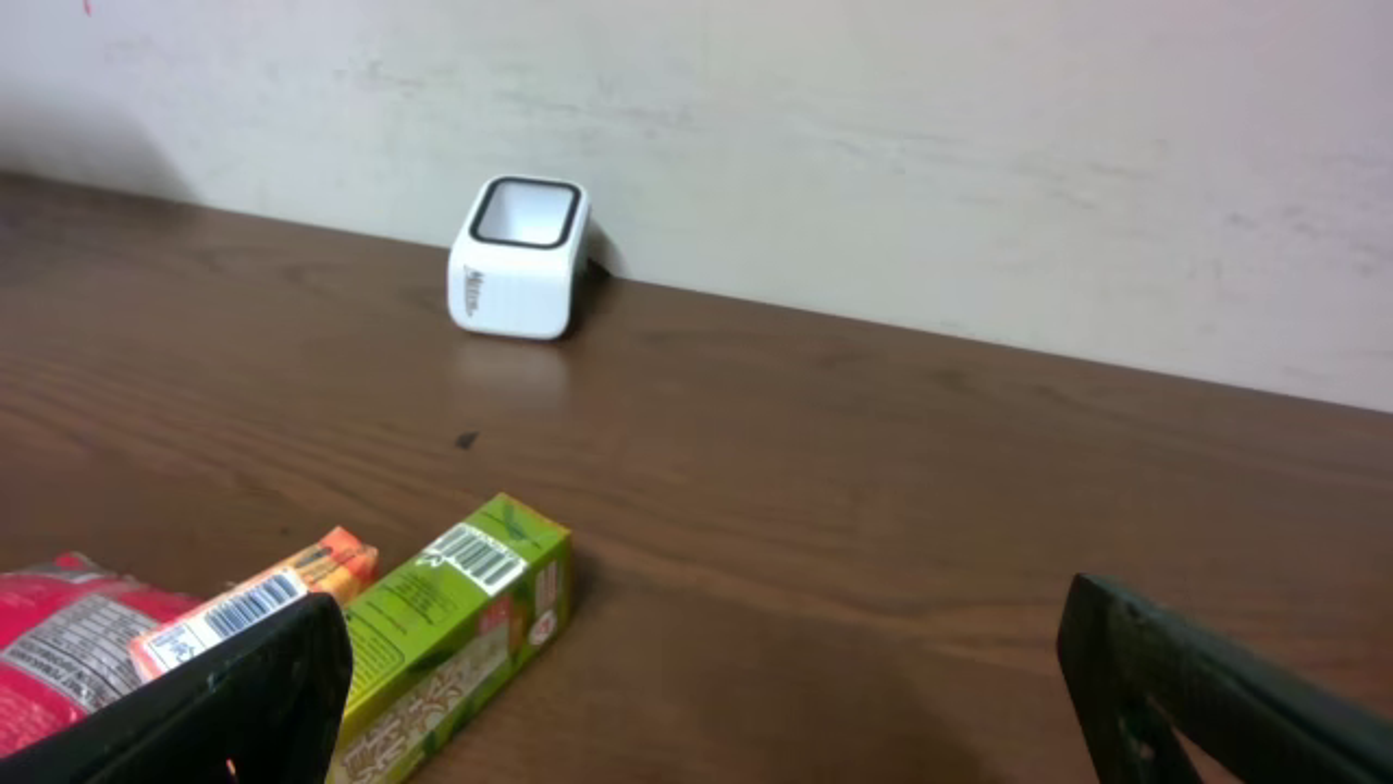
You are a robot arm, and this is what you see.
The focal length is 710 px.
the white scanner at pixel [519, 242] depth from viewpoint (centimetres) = 49
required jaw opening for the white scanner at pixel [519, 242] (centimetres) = 9
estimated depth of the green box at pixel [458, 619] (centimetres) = 22
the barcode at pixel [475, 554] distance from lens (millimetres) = 245
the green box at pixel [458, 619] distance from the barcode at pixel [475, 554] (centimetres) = 3
